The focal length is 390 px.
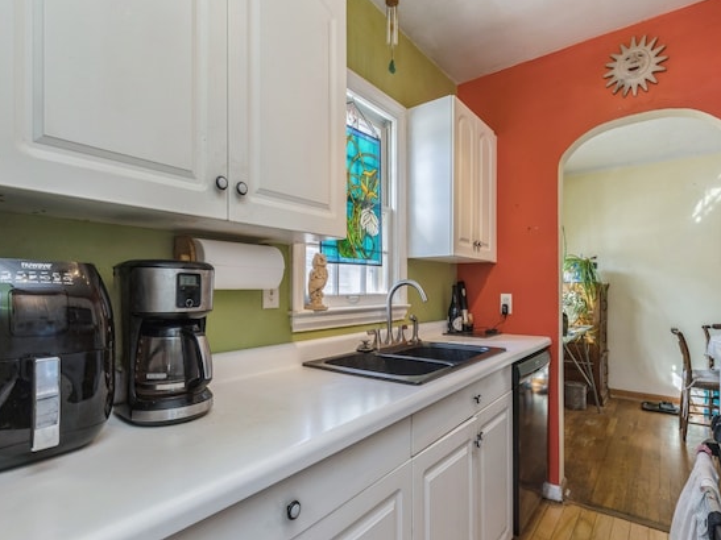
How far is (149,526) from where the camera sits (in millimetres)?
500

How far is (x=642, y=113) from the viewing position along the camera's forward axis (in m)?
2.02

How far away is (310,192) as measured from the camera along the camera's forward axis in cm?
122

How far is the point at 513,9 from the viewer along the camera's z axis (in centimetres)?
198

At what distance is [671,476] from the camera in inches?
90.6

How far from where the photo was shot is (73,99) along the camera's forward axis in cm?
76

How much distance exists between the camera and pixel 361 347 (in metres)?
1.71

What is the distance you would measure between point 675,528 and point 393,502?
714 millimetres

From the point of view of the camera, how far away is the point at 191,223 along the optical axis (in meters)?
1.05

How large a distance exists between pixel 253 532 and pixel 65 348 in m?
0.44

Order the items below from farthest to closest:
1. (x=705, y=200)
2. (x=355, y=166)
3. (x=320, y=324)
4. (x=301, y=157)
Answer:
(x=705, y=200)
(x=355, y=166)
(x=320, y=324)
(x=301, y=157)

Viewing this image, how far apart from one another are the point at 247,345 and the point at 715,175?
4.55m

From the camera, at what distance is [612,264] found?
412 centimetres

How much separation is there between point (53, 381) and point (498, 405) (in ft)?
4.86

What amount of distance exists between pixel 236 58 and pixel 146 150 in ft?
1.16

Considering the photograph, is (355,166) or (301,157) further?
(355,166)

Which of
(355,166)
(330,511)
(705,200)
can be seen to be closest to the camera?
(330,511)

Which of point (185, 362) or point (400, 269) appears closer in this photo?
point (185, 362)

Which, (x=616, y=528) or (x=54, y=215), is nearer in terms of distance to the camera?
(x=54, y=215)

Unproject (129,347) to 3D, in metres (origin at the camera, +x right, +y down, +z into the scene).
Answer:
(-0.51, 0.17, 0.89)

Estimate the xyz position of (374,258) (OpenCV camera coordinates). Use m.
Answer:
(0.08, -0.05, 2.04)

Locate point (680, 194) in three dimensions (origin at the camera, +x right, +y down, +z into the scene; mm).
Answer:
(3202, -753, 3749)

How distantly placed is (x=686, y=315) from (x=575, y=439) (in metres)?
1.94
